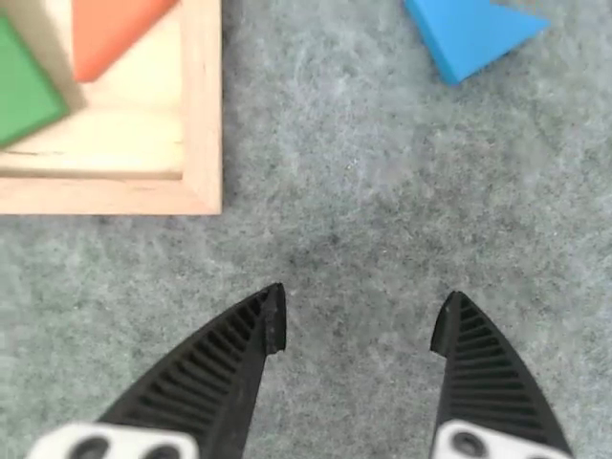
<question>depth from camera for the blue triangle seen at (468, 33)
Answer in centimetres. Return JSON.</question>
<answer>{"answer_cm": 12.9}</answer>
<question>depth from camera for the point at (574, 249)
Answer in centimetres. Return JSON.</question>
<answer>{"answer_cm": 15.3}</answer>
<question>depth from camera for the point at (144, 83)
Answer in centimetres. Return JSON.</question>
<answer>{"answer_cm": 12.3}</answer>
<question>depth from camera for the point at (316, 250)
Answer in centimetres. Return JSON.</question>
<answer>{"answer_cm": 13.8}</answer>
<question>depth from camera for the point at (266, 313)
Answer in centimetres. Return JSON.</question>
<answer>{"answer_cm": 11.5}</answer>
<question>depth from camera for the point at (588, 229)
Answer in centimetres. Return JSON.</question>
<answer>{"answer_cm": 15.3}</answer>
